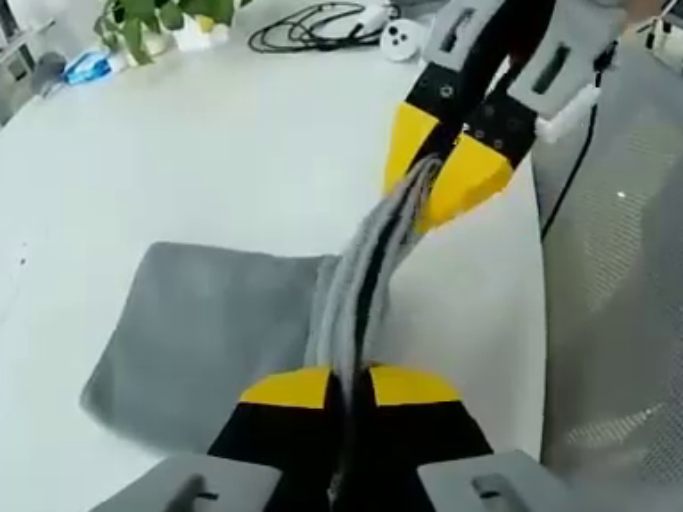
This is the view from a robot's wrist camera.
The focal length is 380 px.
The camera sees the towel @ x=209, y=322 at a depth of 305 millimeters.
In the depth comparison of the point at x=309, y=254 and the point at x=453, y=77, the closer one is the point at x=453, y=77.
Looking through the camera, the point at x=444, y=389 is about 93 millimeters away.
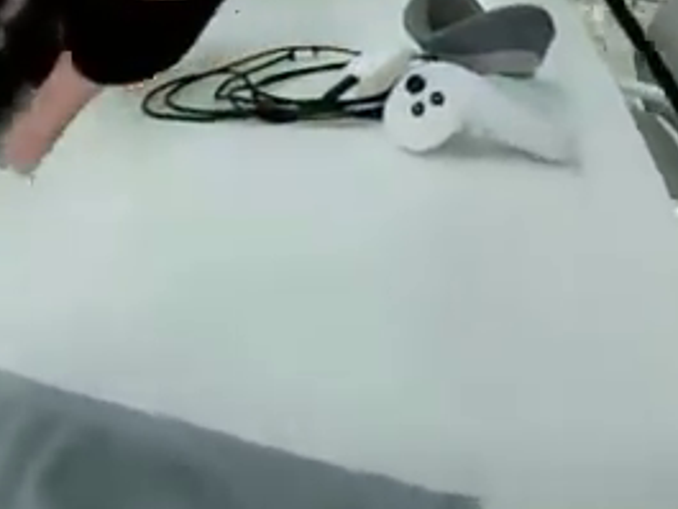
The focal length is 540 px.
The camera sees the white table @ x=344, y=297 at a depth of 236 millimeters.
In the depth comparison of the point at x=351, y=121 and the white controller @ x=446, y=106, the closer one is the white controller @ x=446, y=106.
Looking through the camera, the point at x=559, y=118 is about 418 millimeters away.
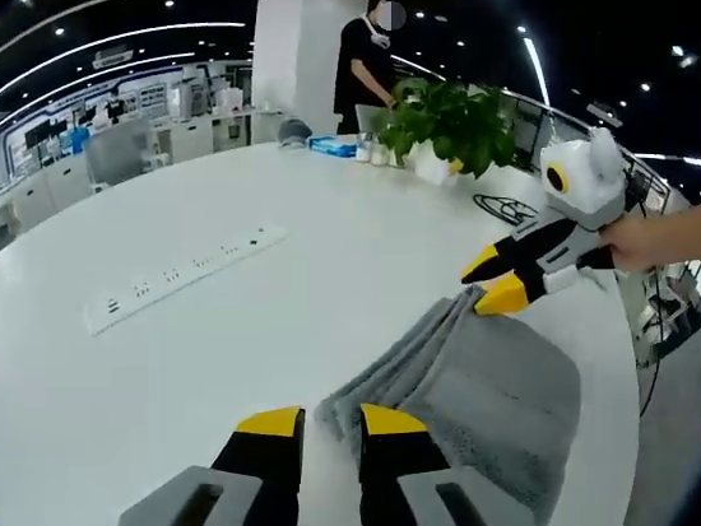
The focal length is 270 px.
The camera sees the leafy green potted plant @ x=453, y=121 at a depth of 528 millimeters.
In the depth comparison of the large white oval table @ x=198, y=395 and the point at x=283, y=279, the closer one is the large white oval table @ x=198, y=395.
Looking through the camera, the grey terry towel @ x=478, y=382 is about 166 millimeters away.
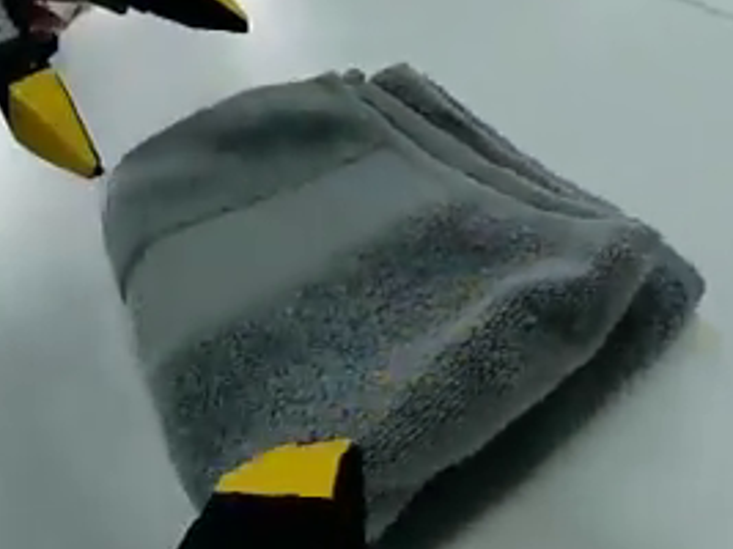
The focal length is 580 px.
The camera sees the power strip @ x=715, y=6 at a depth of 304 millimeters.
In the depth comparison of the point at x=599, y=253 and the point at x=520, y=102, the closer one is the point at x=599, y=253.
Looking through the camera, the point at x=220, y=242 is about 209 millimeters away.
